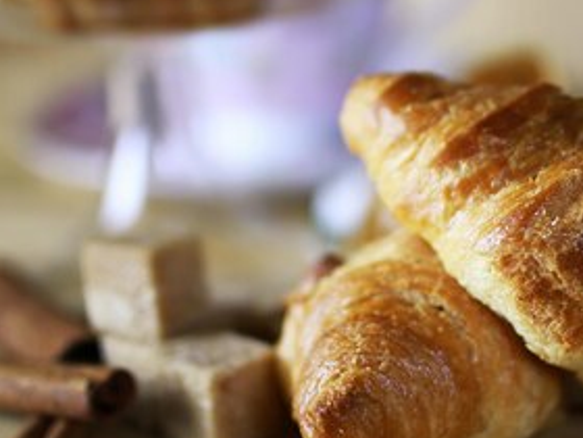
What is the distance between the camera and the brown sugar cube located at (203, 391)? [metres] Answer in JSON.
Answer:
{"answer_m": 0.457}
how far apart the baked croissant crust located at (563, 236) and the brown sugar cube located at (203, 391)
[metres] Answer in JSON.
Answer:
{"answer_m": 0.089}
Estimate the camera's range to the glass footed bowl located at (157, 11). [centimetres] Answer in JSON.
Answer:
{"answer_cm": 58.1}
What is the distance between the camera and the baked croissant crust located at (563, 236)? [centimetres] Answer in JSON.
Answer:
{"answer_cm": 42.8}
